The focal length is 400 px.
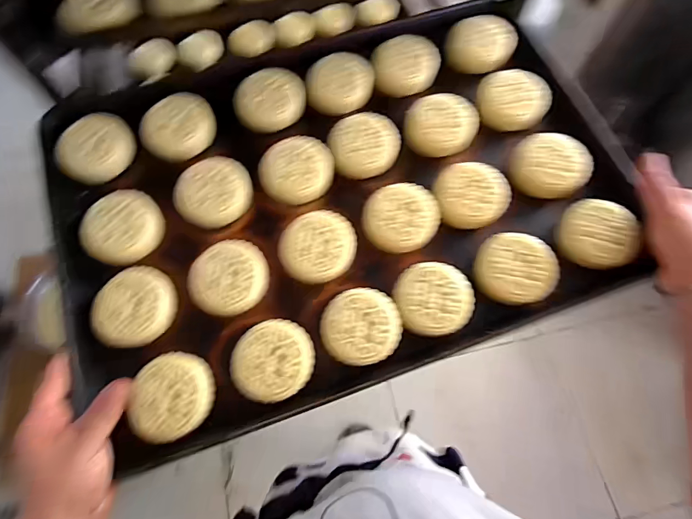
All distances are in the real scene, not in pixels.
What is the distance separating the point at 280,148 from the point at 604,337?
138.6 centimetres

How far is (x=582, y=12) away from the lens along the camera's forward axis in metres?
1.400

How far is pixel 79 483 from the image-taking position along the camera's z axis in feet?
1.034

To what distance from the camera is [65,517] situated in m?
0.310

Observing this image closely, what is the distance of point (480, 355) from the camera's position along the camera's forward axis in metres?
1.492

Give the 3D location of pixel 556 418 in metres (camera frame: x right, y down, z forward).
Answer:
(0.749, 0.563, 1.440)

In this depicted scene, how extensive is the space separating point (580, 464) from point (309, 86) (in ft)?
5.019

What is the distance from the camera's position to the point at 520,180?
44.6 cm

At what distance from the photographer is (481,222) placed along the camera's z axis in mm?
420

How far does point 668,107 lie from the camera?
161.7 cm

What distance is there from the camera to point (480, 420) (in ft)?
4.899

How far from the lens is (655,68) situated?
1428 mm

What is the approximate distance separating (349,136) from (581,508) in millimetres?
1521

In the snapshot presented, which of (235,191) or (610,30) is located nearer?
(235,191)

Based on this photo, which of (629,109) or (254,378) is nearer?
(254,378)

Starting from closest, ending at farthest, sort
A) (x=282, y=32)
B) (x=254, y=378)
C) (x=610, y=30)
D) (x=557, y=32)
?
(x=254, y=378)
(x=282, y=32)
(x=610, y=30)
(x=557, y=32)

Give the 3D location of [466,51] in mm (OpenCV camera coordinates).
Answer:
(150, -259, 495)

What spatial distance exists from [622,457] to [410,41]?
1471 millimetres

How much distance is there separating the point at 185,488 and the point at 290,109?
4.511 feet

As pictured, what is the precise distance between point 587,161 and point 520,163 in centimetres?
7.0

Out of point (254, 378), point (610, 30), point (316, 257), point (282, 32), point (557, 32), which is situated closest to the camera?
point (254, 378)

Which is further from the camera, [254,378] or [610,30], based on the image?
[610,30]

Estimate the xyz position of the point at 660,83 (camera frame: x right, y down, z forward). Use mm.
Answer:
(1162, -653, 1474)
